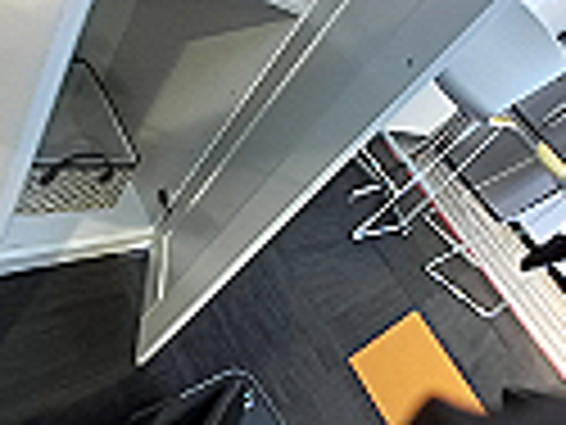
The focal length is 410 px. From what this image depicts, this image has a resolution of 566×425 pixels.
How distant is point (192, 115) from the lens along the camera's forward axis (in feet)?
3.397

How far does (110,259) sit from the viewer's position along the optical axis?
1.142 m

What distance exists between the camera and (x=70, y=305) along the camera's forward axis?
3.279 ft

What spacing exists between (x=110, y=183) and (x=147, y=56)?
368 mm

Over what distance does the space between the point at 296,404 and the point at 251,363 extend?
185 millimetres

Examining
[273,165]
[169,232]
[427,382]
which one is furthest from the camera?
[427,382]

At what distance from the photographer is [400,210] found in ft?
8.161

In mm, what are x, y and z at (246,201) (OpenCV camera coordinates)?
(-64, -20, 727)

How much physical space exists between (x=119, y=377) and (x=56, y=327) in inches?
7.36

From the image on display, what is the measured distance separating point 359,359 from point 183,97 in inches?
42.46

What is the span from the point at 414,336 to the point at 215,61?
141.6cm

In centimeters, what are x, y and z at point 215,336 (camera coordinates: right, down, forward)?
(-19.8, 36.6, 118.9)

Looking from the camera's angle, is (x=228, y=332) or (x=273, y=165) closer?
(x=273, y=165)

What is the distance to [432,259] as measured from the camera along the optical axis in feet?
7.794

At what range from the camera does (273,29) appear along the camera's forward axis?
32.71 inches

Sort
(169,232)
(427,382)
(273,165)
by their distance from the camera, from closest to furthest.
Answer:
(273,165) → (169,232) → (427,382)

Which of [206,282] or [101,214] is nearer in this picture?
[206,282]

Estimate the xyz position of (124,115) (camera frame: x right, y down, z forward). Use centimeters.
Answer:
(-47.4, -29.1, 123.8)

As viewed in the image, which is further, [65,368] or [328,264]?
[328,264]

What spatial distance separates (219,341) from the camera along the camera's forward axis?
118.8 centimetres

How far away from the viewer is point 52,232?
100.7cm

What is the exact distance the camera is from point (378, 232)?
215.3 cm

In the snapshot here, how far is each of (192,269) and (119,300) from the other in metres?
0.367
